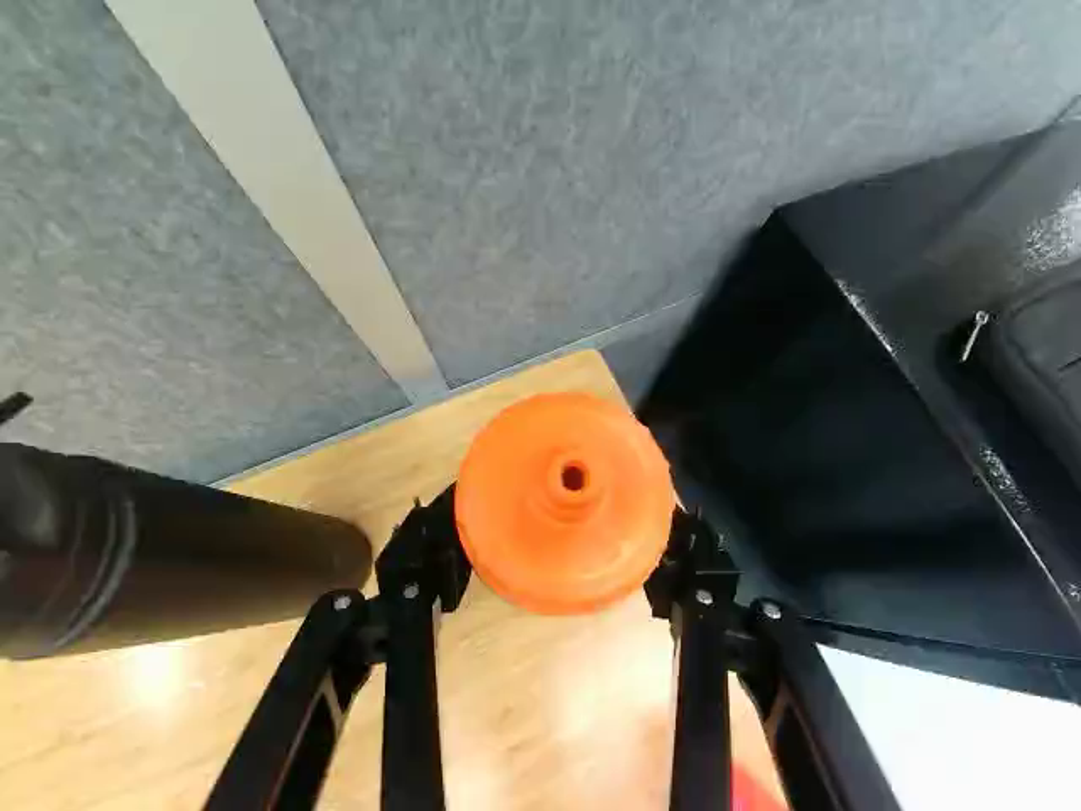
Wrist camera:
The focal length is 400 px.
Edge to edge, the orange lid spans 6 cm.
